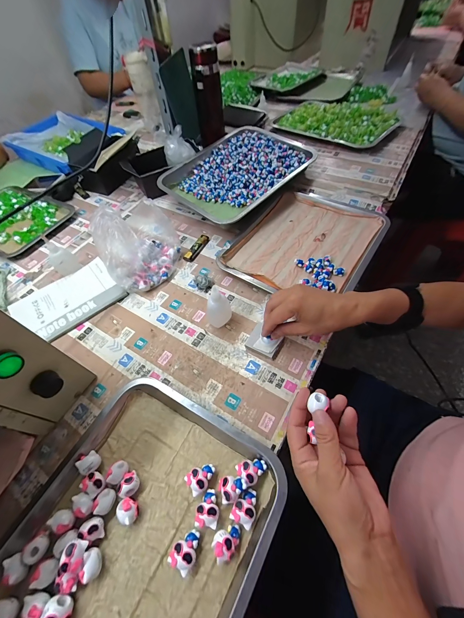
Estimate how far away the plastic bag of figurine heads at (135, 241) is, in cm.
52.4
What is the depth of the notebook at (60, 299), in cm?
50.6
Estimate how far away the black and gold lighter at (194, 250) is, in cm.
56.3
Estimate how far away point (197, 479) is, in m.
0.295
